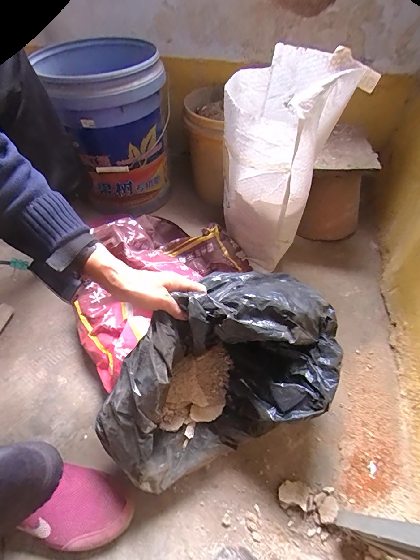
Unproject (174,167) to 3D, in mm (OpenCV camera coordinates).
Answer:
(-120, -383, 964)

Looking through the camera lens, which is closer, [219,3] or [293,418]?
[293,418]

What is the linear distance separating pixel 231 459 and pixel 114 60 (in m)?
0.924

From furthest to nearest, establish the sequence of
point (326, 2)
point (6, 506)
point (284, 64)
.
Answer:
point (326, 2) → point (284, 64) → point (6, 506)

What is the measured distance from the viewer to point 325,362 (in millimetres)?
415

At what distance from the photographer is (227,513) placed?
1.449 feet

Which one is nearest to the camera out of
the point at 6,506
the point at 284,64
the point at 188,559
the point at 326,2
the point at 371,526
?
the point at 6,506

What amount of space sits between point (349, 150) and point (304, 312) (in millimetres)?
485

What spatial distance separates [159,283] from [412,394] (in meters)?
0.496

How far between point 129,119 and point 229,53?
0.441 metres

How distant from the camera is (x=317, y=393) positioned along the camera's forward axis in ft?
1.257

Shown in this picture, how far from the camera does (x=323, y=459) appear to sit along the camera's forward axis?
0.484 m

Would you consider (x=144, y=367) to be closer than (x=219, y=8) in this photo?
Yes

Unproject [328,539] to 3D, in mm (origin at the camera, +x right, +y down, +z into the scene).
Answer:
(176, 385, 419)

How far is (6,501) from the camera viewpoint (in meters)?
0.245

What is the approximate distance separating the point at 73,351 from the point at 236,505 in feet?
1.392

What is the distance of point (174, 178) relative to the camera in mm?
974

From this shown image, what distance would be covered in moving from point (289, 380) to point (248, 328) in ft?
0.354

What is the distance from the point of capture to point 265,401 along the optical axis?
1.374ft

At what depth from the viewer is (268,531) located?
16.82 inches

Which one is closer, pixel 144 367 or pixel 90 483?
pixel 144 367

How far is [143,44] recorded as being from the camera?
2.270 feet

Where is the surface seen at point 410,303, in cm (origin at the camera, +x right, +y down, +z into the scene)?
(40.4, 4.6, 56.7)
